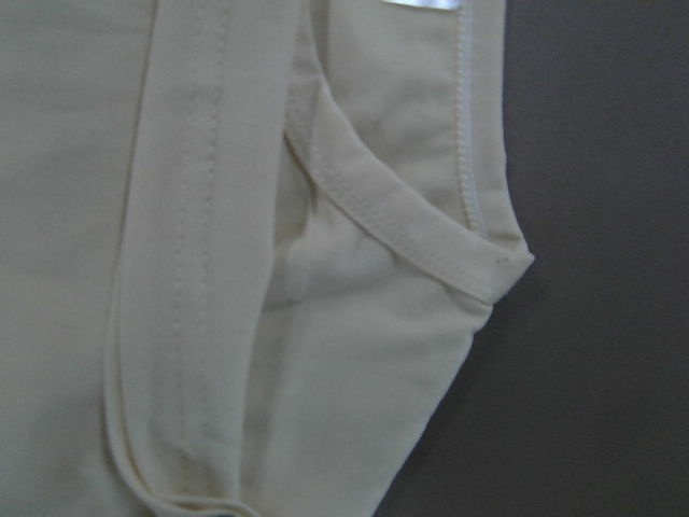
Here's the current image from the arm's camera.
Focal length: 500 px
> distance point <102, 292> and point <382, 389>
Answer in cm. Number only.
8.2
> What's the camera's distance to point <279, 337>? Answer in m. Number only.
0.140
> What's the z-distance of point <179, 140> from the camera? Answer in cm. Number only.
13.1
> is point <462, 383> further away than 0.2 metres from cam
No.
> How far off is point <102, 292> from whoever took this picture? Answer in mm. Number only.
129
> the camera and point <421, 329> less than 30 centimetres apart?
Yes.
